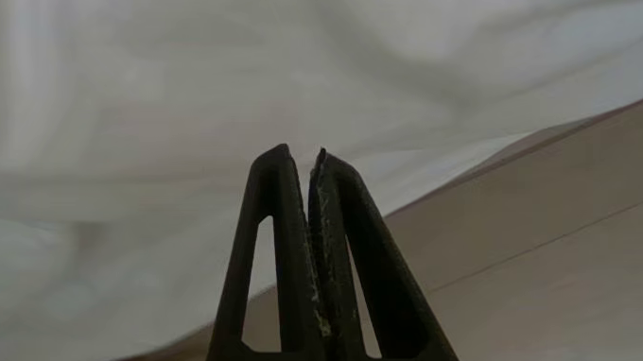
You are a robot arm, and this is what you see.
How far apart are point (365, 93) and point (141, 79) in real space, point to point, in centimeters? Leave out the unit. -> 8.2
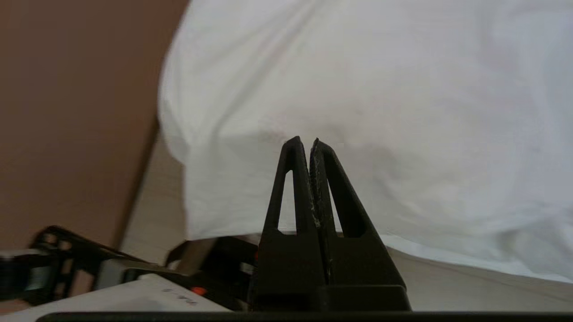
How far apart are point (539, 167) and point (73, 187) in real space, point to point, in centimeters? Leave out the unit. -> 119.6
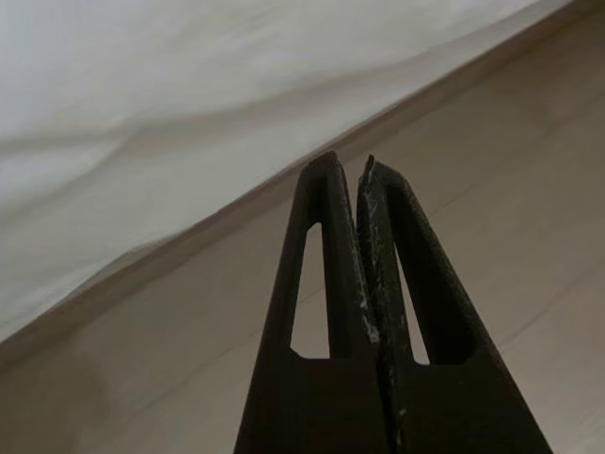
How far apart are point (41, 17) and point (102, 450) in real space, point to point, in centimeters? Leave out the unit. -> 63.0
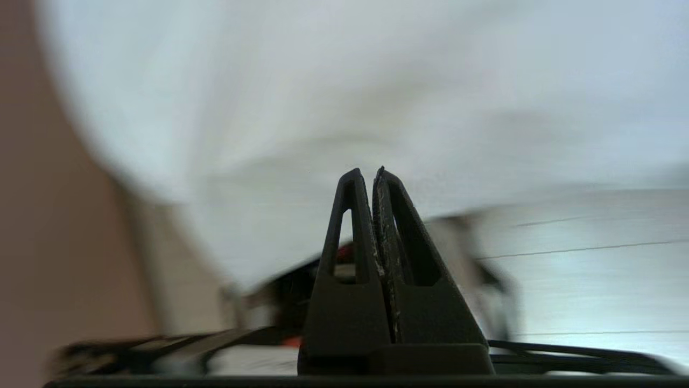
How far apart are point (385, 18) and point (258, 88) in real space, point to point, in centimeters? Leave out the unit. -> 8.3
